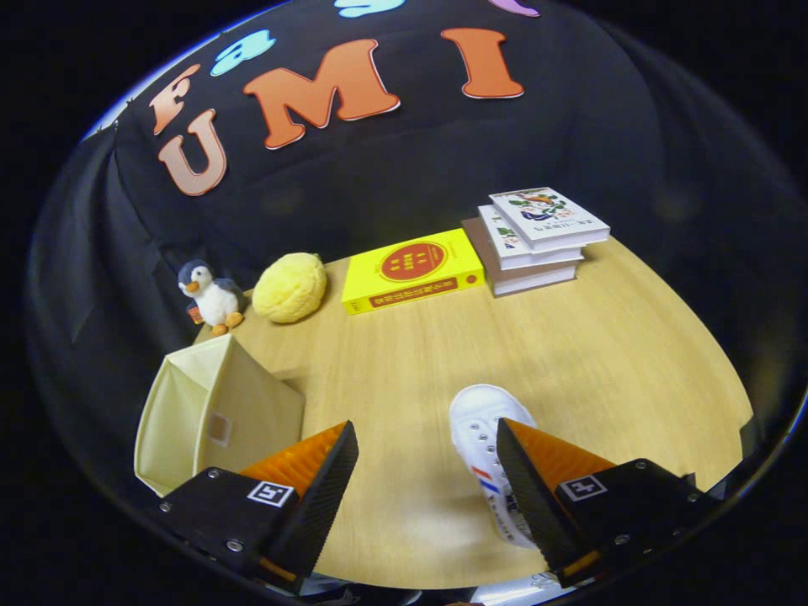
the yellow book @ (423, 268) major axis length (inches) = 10.3
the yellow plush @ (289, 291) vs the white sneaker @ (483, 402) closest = white sneaker
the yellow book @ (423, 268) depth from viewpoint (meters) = 0.504
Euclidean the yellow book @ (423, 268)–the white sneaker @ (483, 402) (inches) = 12.5
